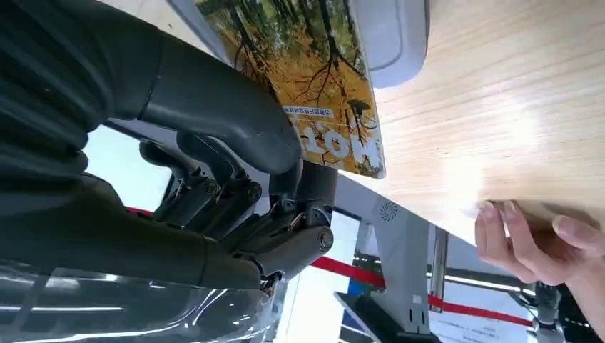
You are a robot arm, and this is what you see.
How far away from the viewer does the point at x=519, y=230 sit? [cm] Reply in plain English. Along the camera's viewing axis, the point at x=519, y=230 is 29.9 centimetres out.
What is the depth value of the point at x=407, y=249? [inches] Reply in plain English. Measured from the camera, the point at x=407, y=249 is 50.1 inches away.
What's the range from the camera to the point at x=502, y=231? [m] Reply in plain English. Measured from the camera, the point at x=502, y=231 is 0.314 metres away.
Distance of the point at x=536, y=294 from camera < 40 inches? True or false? False
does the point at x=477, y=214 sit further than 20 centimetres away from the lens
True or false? True
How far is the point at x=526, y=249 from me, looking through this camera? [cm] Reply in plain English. The camera sees the point at x=526, y=249 at a depth of 29.5 centimetres.
